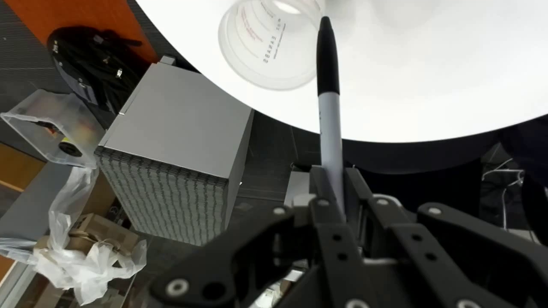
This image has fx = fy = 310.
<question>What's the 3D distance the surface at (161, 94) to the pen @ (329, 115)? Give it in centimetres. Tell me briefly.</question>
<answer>Measured in 3D, the distance from the surface at (161, 94) to the pen @ (329, 115) is 126.8 centimetres.</answer>
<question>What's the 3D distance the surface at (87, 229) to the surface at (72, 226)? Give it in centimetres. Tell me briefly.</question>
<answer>Measured in 3D, the distance from the surface at (87, 229) to the surface at (72, 226) is 8.3 centimetres.</answer>
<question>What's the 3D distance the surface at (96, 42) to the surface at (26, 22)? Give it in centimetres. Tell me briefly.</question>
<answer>Measured in 3D, the distance from the surface at (96, 42) to the surface at (26, 22) is 40.1 centimetres.</answer>
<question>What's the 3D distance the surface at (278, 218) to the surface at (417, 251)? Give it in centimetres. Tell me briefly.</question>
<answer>Measured in 3D, the distance from the surface at (278, 218) to the surface at (417, 251) is 4.7 centimetres.</answer>
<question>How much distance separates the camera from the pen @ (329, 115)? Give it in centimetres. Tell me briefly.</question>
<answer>The pen @ (329, 115) sits 16.6 centimetres from the camera.</answer>
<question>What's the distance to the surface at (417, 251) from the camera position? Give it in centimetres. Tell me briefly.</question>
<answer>In this image, the depth of the surface at (417, 251) is roughly 9.1 centimetres.</answer>
